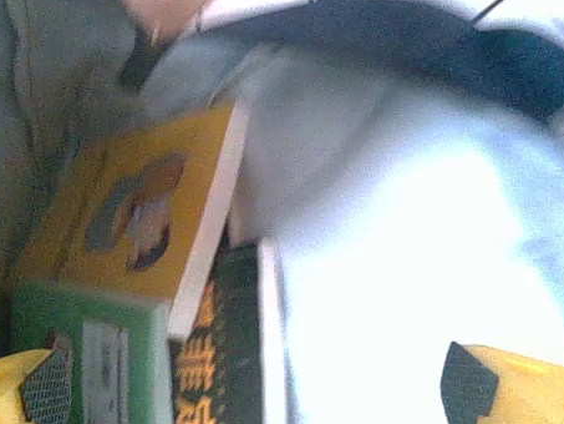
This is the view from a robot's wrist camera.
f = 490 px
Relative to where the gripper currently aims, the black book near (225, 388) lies 1.2 cm to the left and 13.6 cm down.
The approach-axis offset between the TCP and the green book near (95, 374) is 14.0 cm.
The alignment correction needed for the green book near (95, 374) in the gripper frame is 8.9 cm to the left and 15.0 cm down.
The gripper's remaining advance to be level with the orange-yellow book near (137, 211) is 21.6 cm.
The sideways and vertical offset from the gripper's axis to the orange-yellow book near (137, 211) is 7.3 cm to the left and 8.3 cm down.
